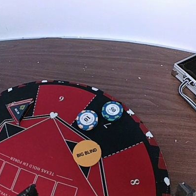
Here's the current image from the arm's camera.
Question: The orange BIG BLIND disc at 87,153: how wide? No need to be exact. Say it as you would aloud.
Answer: Five centimetres

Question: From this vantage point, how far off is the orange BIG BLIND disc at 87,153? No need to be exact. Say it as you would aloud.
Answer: Twenty-seven centimetres

